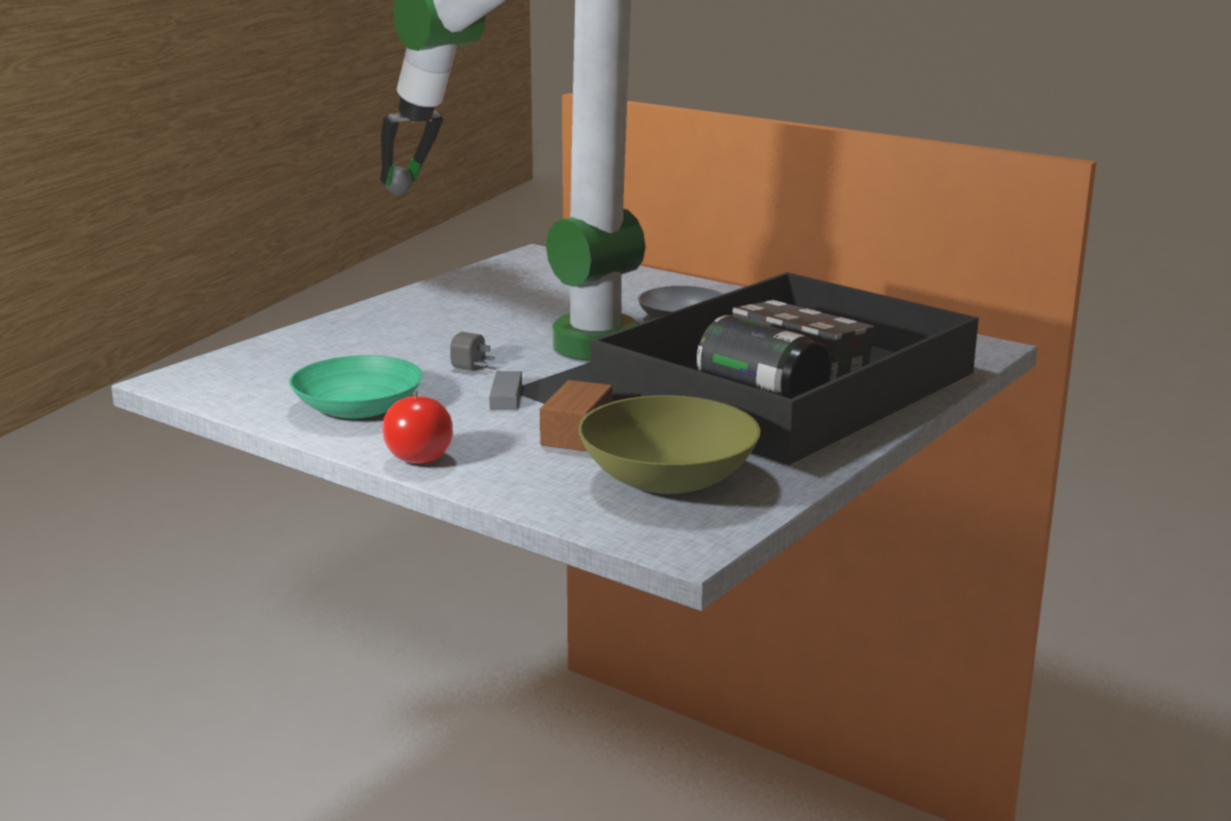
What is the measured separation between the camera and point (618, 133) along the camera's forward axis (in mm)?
1852

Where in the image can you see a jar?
(763, 357)

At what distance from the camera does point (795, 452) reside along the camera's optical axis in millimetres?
1627

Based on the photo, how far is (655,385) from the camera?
172.9cm

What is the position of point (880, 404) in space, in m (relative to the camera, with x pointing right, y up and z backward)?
(0.312, 0.007, -1.739)

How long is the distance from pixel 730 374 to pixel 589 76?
0.408m

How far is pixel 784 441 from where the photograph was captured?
5.310ft

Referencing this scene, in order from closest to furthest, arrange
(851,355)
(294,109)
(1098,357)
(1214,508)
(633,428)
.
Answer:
(633,428), (851,355), (1214,508), (1098,357), (294,109)

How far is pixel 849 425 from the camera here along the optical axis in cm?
169.9

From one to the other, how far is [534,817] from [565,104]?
3.912 ft

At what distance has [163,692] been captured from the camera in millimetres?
2803

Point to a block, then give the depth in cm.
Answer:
[570, 412], 164.5 cm

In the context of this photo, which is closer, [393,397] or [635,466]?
[635,466]

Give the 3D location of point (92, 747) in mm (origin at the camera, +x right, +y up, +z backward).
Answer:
(-934, -602, -2637)

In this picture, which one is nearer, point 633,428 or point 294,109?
point 633,428

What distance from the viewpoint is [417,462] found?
161.0cm

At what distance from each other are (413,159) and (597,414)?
784 millimetres

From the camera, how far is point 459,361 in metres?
1.891

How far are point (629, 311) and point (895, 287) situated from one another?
0.409 metres
